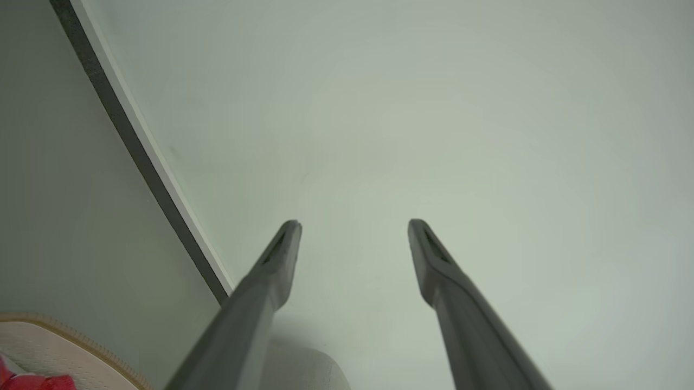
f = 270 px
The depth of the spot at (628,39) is 44.0 centimetres.
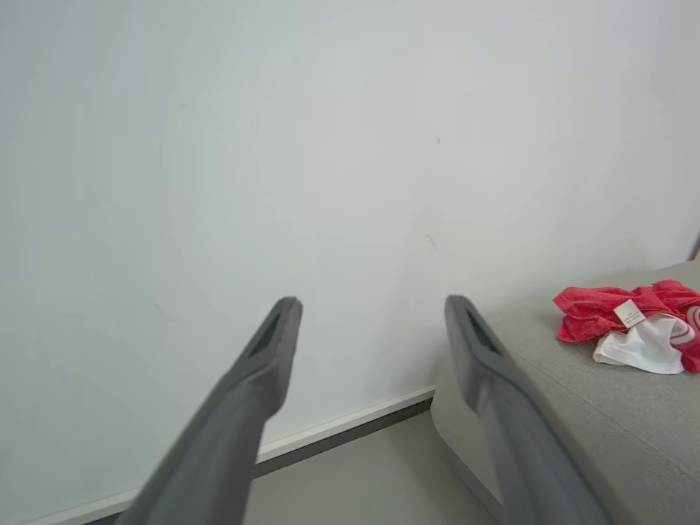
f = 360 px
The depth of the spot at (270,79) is 42.0 centimetres.
